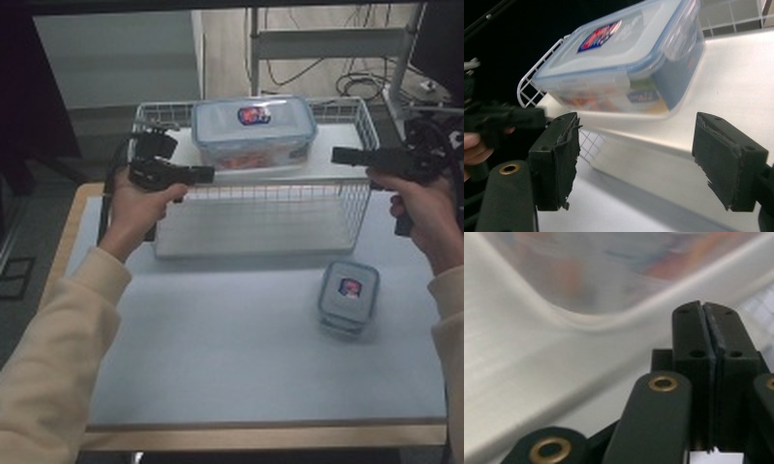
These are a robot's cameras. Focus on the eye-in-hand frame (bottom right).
depth reading for pixel (731,288) ... 16 cm
deeper of pixel (625,437) and pixel (731,447) ... Pixel (731,447)
estimated depth of pixel (719,328) ... 10 cm
pixel (660,328) distance from lens ... 14 cm
depth of pixel (660,361) ... 10 cm
pixel (762,238) depth ... 18 cm
